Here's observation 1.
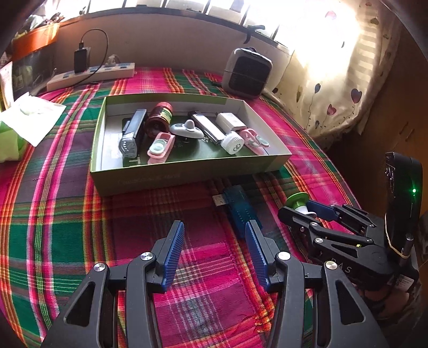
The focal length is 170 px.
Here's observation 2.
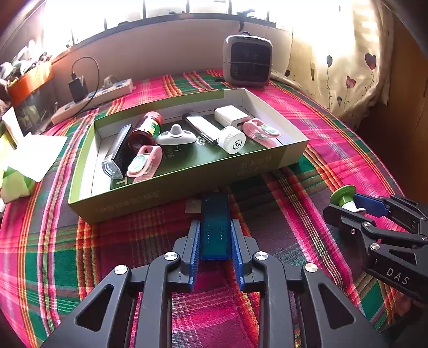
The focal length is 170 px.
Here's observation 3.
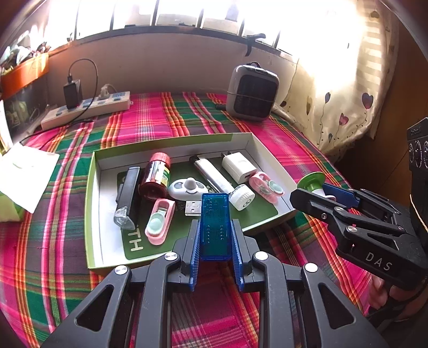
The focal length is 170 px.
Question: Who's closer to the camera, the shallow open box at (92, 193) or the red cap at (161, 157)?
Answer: shallow open box

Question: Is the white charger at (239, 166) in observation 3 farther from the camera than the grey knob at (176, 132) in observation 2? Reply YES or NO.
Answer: YES

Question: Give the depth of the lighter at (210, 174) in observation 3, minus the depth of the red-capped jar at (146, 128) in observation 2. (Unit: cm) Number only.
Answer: 5.0

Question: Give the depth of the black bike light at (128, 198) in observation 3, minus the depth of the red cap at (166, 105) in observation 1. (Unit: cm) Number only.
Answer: -5.5

